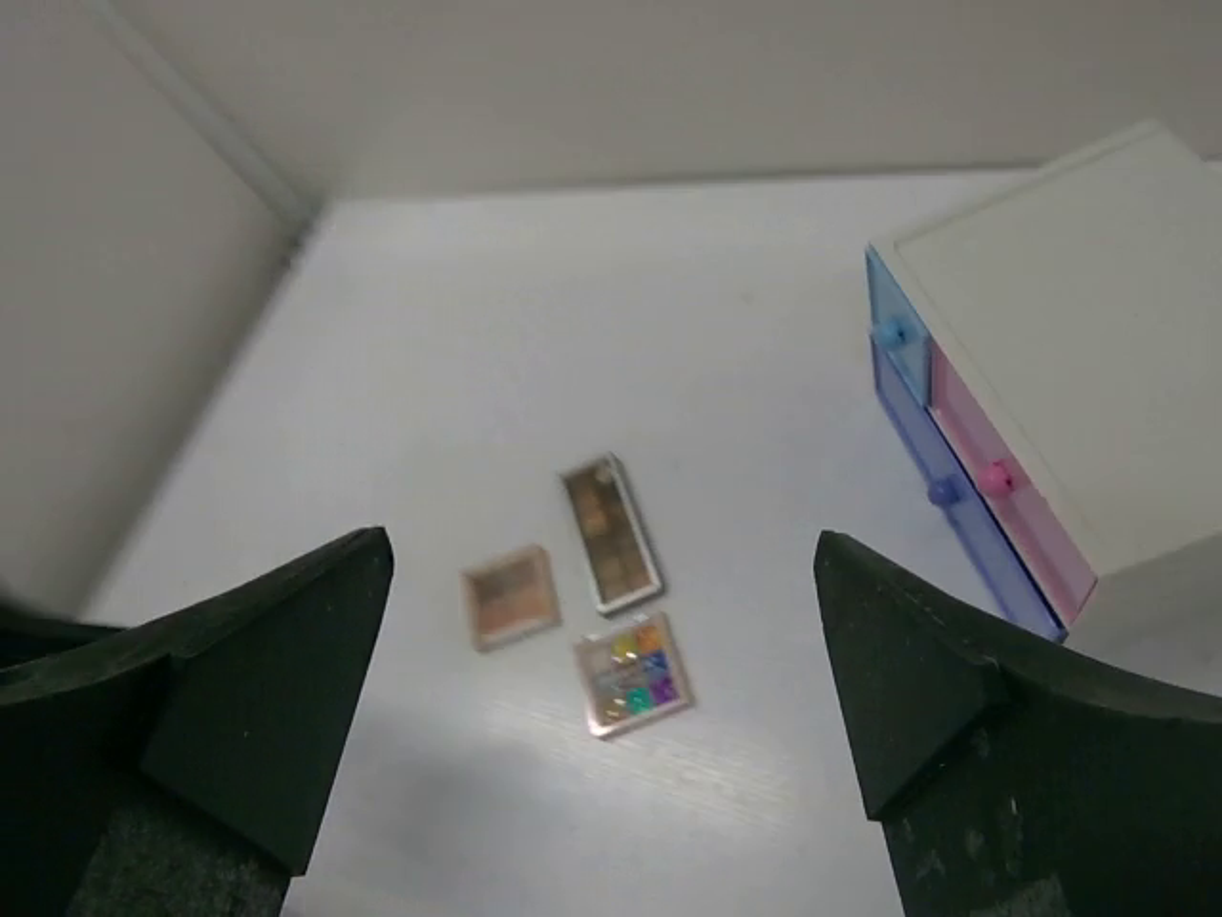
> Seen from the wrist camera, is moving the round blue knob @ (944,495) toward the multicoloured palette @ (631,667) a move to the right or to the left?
Left.
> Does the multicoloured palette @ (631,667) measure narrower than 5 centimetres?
No.
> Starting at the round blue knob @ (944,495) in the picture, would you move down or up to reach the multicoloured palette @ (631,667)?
Down.
